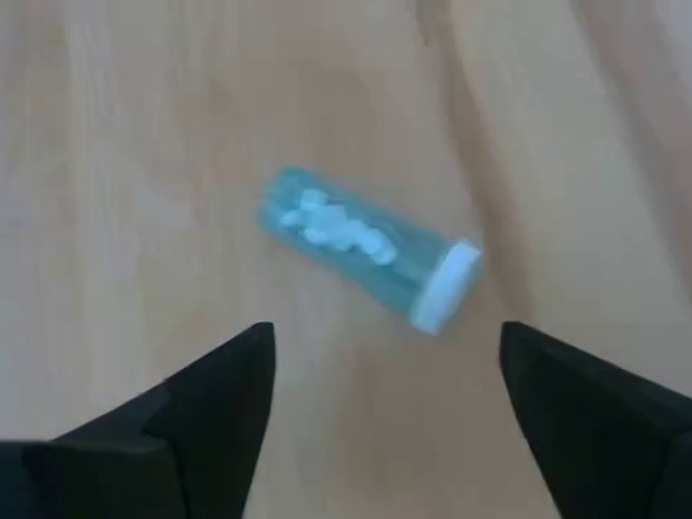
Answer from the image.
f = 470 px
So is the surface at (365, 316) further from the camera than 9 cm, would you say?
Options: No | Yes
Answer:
Yes
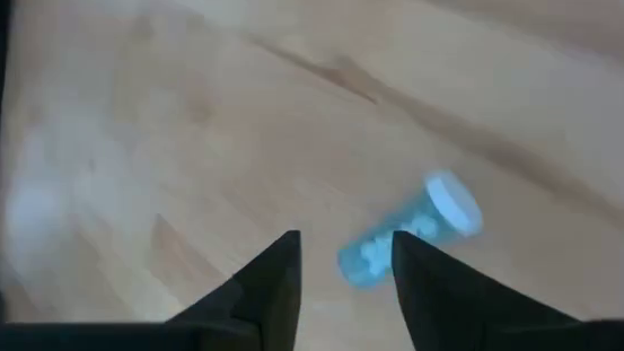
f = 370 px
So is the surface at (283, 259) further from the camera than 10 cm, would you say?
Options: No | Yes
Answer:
No
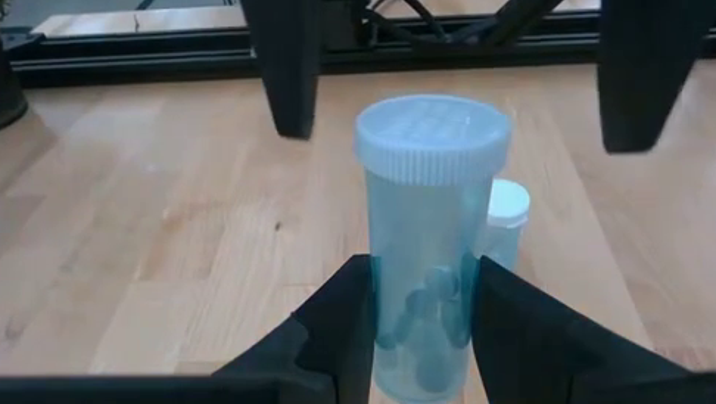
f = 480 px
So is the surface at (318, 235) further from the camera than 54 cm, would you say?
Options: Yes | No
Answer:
No
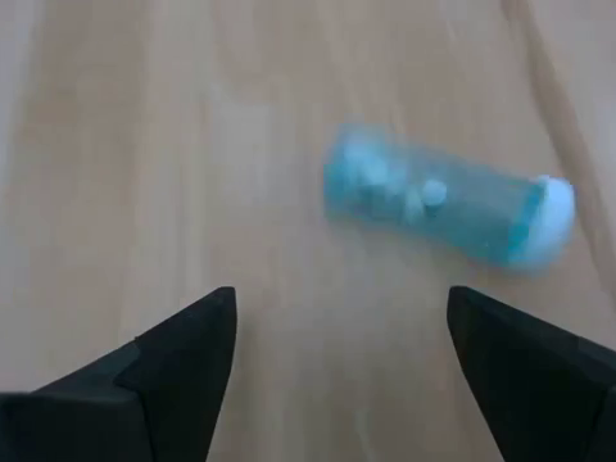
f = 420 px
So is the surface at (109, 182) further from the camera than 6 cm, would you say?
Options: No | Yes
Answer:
Yes
